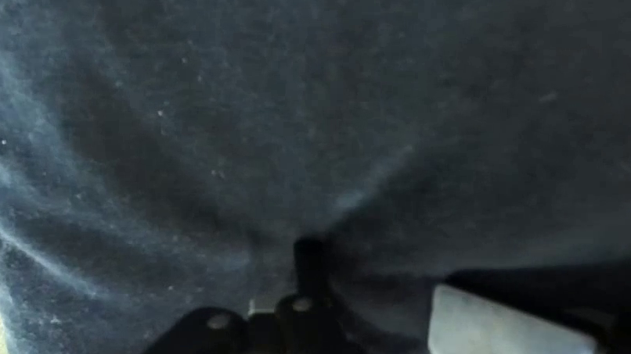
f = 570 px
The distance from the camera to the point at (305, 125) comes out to 128 mm.
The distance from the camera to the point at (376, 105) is 122 mm.
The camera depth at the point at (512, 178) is 122 mm.
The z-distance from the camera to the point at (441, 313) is 147 mm.
